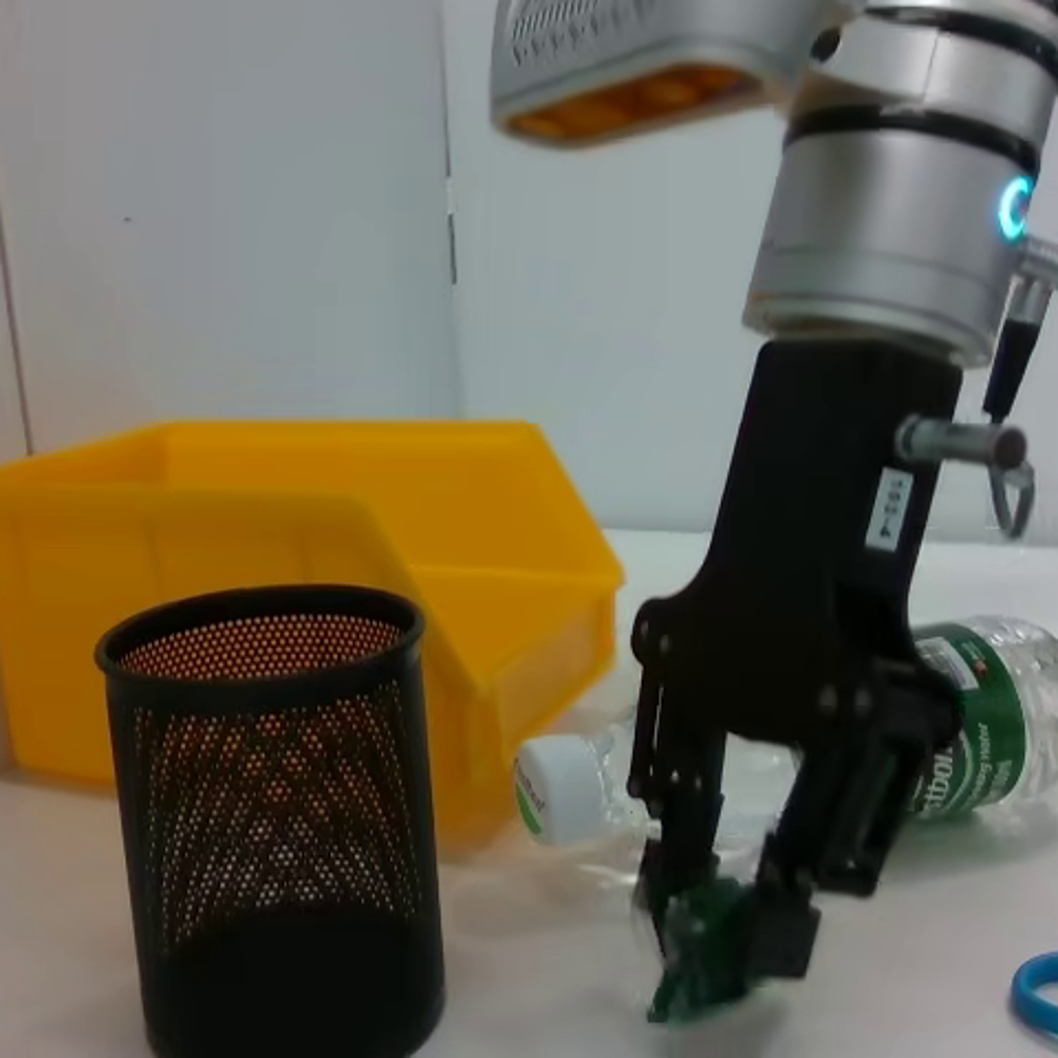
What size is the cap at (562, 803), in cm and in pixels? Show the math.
Physical size ~ 3.1 cm
Edges: (549, 735), (571, 845)
Apparent size = sqrt((571 - 549)**2 + (845 - 735)**2) = 112 px
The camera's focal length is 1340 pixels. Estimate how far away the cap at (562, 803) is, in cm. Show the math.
Distance from the camera = focal length * physical size / apparent size = 1340 * 3.1 / 112 = 37.1 cm
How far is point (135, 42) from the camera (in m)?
0.582
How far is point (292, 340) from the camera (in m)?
0.699
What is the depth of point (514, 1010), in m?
0.341
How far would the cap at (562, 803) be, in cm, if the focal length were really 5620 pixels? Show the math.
Distance from the camera = focal length * physical size / apparent size = 5620 * 3.1 / 112 = 155.6 cm
